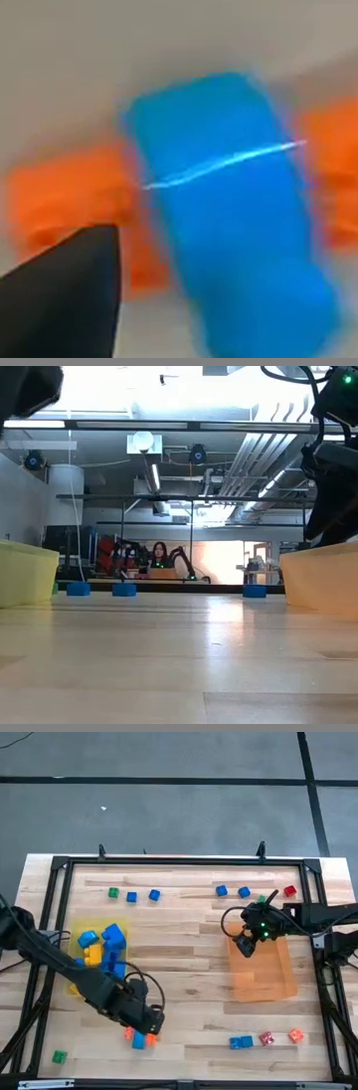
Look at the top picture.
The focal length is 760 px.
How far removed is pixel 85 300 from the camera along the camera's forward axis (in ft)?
0.30

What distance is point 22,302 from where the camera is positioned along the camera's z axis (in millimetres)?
81

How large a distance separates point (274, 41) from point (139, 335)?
0.09 metres

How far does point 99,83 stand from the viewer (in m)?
0.18

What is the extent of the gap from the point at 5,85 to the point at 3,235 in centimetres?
4.1

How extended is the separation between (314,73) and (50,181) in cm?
7.1

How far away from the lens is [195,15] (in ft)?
0.59

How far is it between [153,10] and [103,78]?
0.067 feet

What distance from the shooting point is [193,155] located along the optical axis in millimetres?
157

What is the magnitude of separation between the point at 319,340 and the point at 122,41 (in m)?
0.08

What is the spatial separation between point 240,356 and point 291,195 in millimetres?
36

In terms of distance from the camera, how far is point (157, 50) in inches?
7.16

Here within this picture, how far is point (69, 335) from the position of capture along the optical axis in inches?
3.34

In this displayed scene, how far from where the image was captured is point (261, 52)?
7.33 inches

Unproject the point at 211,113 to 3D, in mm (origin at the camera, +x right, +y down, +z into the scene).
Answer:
(8, -15, 166)

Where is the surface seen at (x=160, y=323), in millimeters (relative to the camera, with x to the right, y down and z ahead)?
(-5, 41, 222)

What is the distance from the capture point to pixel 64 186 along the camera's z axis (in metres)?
0.17

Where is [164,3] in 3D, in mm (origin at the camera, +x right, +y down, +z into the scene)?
(-3, -41, 177)
